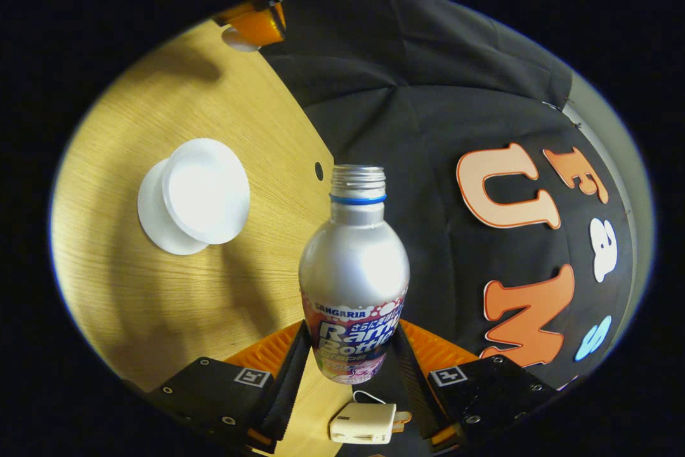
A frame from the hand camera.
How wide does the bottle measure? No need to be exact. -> 0.06 m.
